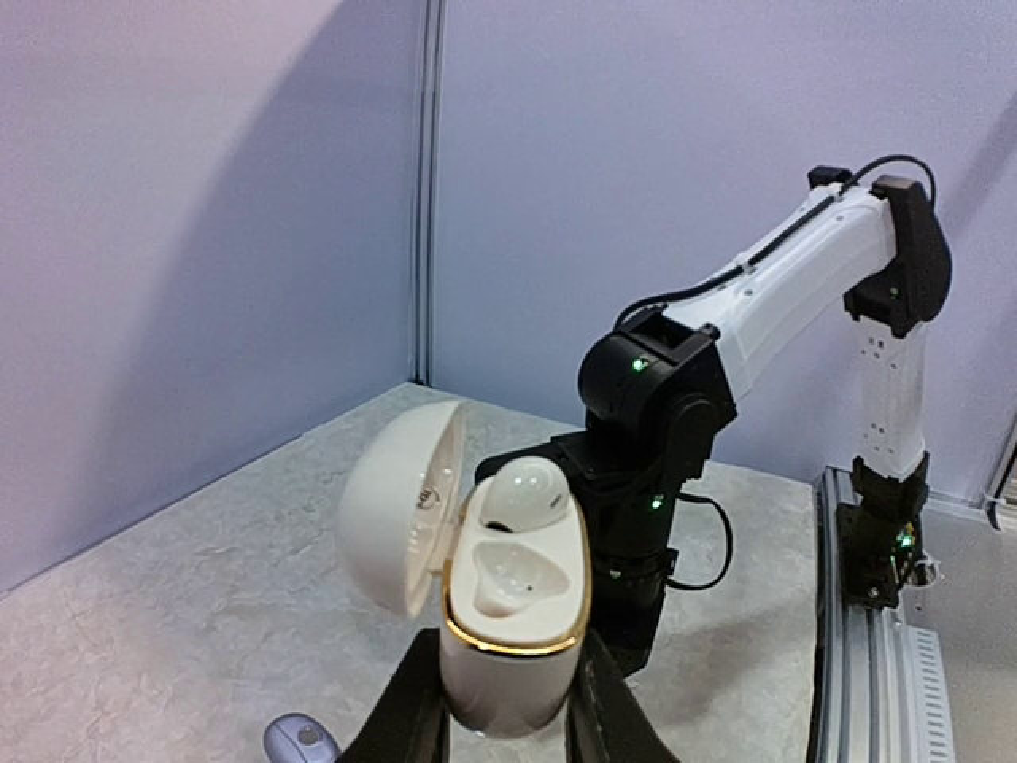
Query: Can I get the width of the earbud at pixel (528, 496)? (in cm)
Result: 1.2
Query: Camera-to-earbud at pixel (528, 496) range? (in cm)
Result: 7.9
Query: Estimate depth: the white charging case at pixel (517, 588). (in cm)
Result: 7.1
